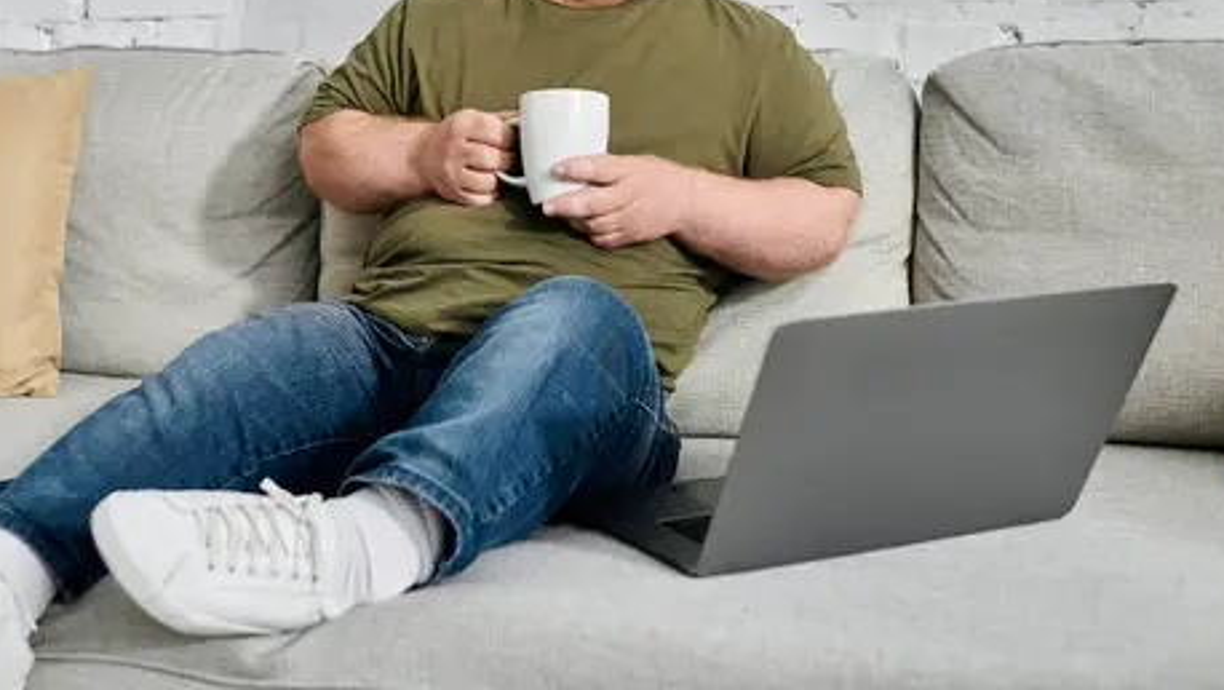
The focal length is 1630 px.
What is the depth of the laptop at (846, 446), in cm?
108.0
